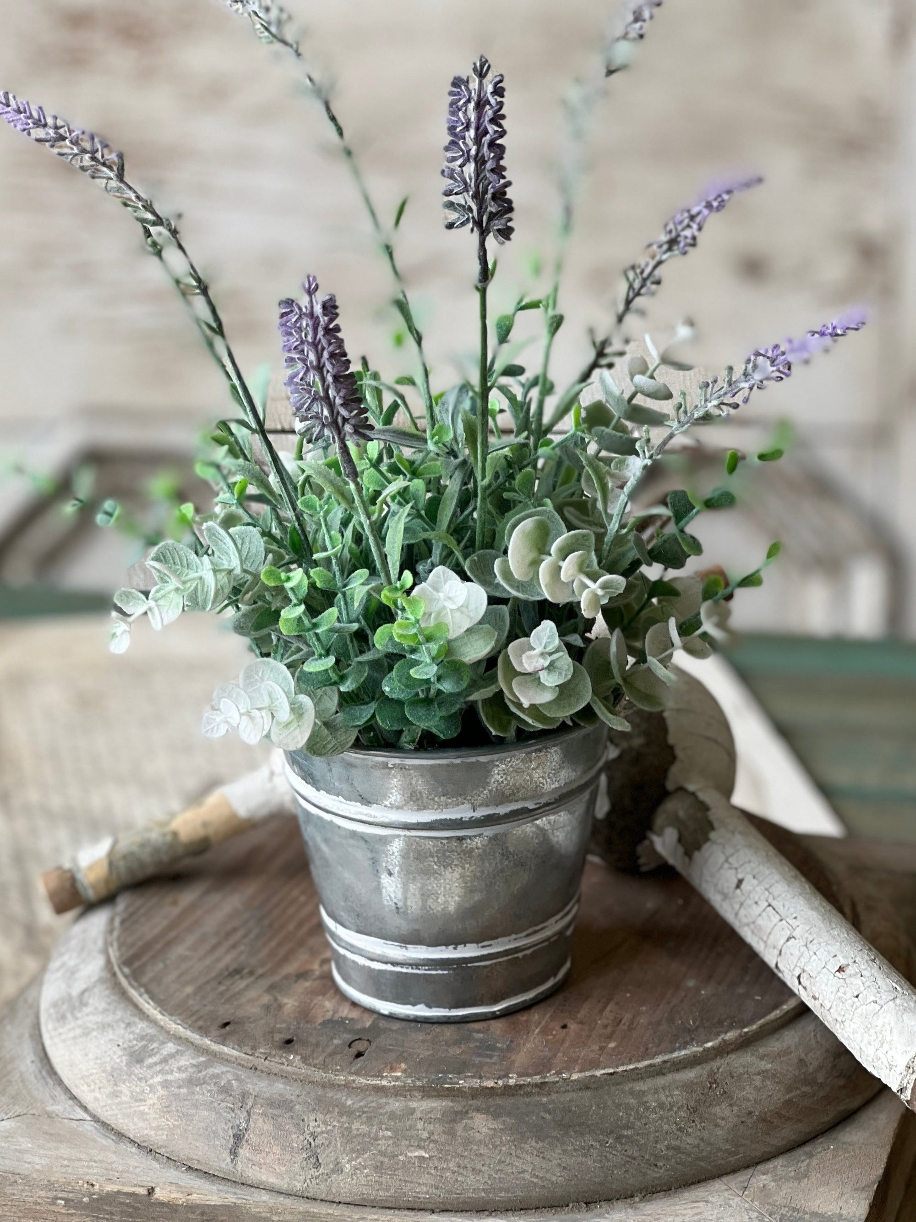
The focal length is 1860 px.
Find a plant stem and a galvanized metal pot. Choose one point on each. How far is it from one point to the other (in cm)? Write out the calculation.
Plant stem: at (374, 222), depth ≈ 65.1 cm
Galvanized metal pot: at (451, 869), depth ≈ 67.8 cm
Difference in the image plane ≈ 23.2 cm
Depth difference = 67.8 − 65.1 = 2.7 cm
Distance = √(difference in the image plane² + depth difference²) = √(23.2² + 2.7²) = 23.4 cm
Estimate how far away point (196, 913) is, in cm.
81.9
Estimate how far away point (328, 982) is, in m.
0.753
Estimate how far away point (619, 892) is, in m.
0.821
